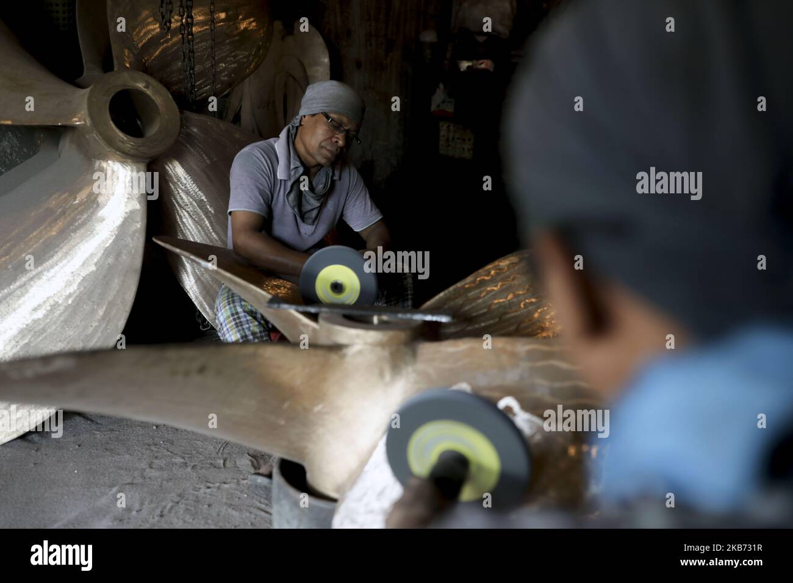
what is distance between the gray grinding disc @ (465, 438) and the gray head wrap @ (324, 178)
I'd say 1.30m.
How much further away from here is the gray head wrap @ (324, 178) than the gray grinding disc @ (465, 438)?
1.16m farther.
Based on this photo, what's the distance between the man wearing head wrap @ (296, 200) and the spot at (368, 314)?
Around 0.90m, point to point.
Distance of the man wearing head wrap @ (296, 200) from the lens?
It's 2.38m away.
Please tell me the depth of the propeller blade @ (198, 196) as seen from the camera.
About 2.72m from the camera.
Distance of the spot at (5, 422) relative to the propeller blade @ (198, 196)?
They're about 0.85m apart.
